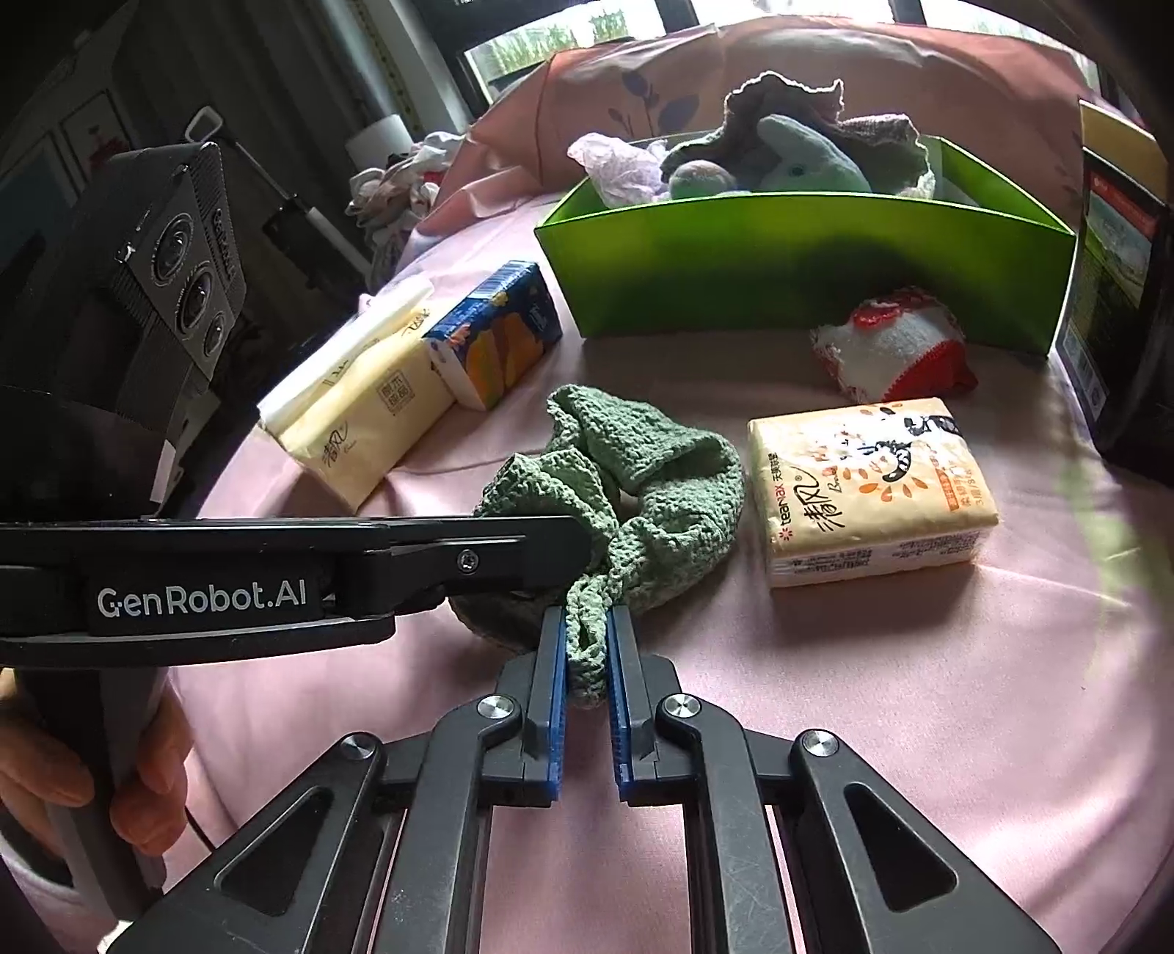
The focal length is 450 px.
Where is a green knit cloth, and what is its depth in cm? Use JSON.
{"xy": [609, 452], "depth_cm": 14.1}
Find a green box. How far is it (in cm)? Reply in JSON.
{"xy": [772, 260], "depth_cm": 16.6}
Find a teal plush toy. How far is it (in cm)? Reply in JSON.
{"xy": [813, 164], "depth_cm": 14.1}
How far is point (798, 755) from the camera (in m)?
0.063
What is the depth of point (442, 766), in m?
0.061
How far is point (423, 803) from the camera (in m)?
0.052
